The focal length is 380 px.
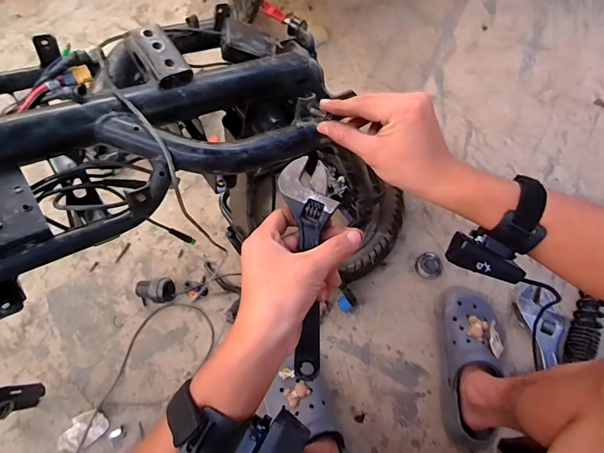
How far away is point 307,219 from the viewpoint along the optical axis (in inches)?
12.98

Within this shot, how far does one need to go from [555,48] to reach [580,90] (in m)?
0.133

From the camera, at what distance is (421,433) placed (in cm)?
67.2

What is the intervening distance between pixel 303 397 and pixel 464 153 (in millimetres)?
644

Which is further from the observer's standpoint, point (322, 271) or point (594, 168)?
point (594, 168)

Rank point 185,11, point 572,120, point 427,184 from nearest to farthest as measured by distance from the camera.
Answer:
point 427,184
point 572,120
point 185,11

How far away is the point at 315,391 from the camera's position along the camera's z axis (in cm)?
65.7

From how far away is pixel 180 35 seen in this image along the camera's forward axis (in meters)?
0.422

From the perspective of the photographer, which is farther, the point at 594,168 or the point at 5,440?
the point at 594,168

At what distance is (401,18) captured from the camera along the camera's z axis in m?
1.044

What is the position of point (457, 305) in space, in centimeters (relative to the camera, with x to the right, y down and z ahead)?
(28.9, 14.8, 70.1)

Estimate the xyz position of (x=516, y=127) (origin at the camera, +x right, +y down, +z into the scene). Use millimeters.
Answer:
(509, -234, 894)

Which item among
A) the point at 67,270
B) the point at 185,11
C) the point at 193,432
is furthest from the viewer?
the point at 185,11

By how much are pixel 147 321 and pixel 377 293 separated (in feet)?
1.552

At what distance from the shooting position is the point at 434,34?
1022 mm

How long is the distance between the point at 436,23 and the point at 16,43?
119.0 centimetres

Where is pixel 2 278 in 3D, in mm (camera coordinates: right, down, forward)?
(-220, 38, 277)

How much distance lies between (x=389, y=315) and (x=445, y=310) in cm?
10.7

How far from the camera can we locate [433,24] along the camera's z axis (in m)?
1.035

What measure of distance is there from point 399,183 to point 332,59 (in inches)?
29.12

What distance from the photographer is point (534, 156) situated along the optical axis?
872 millimetres

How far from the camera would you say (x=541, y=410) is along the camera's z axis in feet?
1.385

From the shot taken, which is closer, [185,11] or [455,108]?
[455,108]
